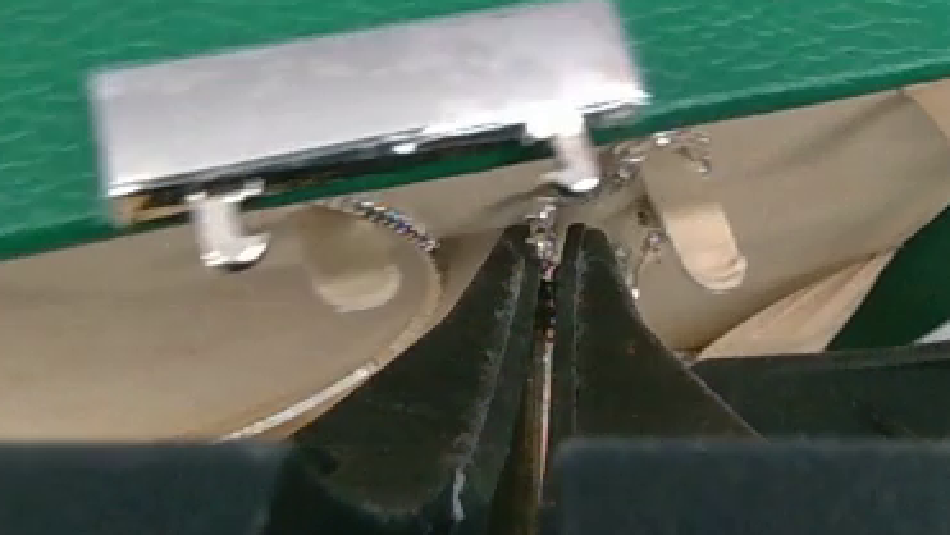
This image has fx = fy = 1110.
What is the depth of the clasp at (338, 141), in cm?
6.6
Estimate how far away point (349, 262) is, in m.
0.108
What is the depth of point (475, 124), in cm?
6.9
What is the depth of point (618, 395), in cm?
8.8
